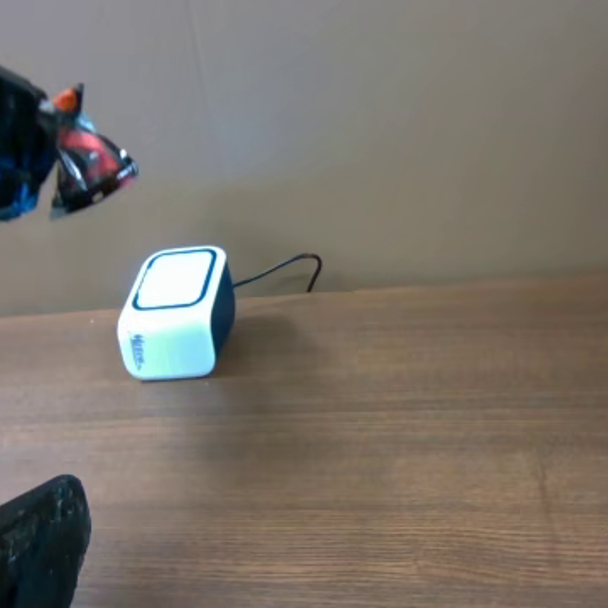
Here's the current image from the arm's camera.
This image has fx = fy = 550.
### For the white scanner, what's the left/right correction for the gripper (centimeters)? Leave out the unit. Positive means right.
-16.2

### remaining TCP advance to the white scanner (centimeters)? Leave out the unit.
36.7

